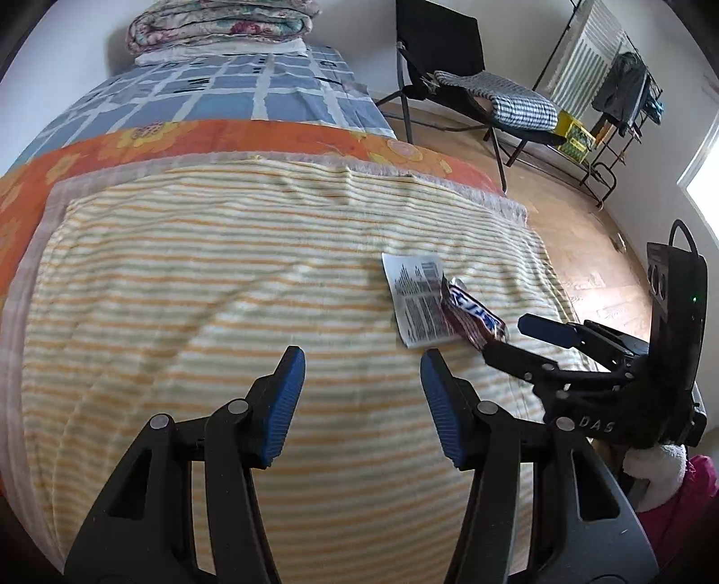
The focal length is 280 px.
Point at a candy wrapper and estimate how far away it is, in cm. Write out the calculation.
Location: (472, 314)
Edges: (455, 330), (480, 303)
Span in the image = sqrt((480 - 455)**2 + (330 - 303)**2) = 37 px
Real span ~ 2.8 cm
Distance = focal length * real span / span in the image = 280 * 2.8 / 37 = 21.2 cm
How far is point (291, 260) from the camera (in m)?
0.201
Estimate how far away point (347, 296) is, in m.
0.197
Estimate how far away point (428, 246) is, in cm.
25.5
